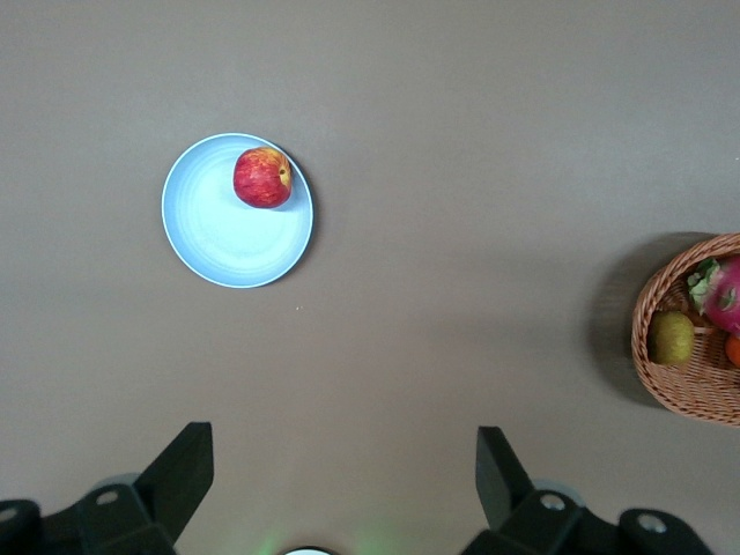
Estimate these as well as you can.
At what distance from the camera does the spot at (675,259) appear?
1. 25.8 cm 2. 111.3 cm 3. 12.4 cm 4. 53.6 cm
4.
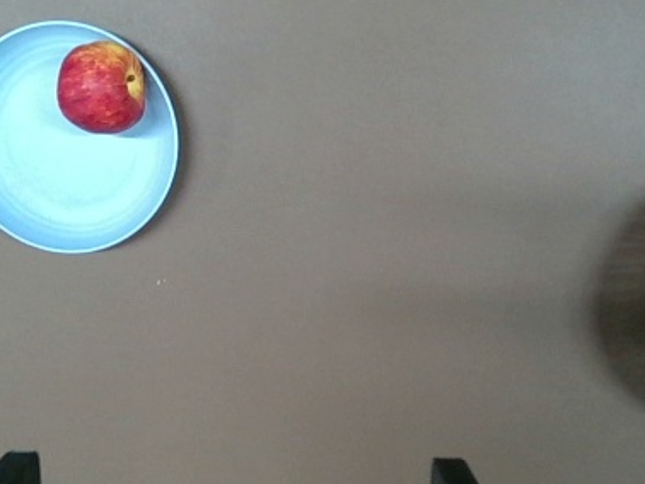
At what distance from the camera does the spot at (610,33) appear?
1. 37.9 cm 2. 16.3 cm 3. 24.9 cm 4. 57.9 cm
4.
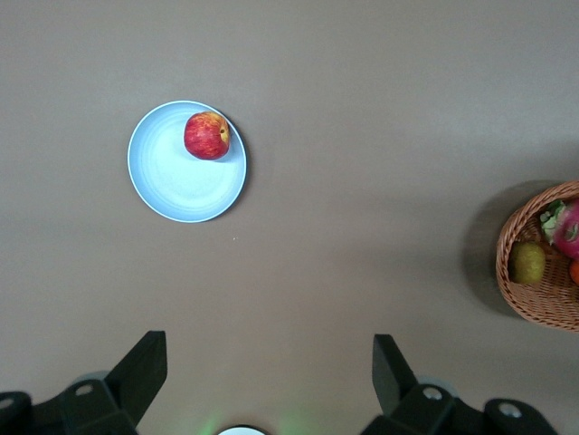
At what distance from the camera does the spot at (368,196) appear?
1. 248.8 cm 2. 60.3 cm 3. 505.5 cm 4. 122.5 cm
2.
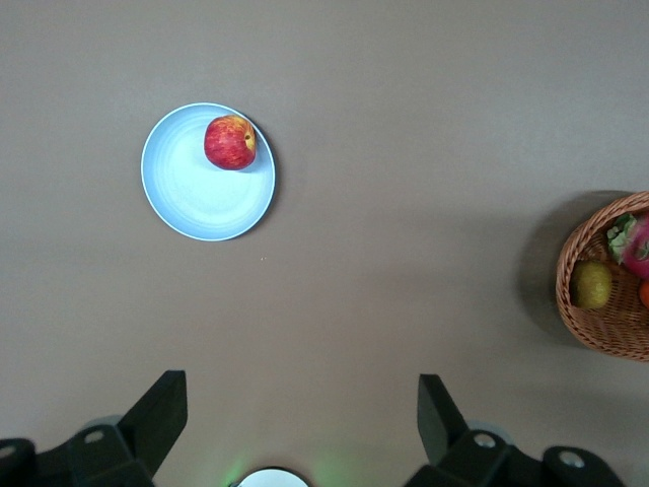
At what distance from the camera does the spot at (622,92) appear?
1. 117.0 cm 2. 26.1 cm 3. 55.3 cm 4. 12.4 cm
3.
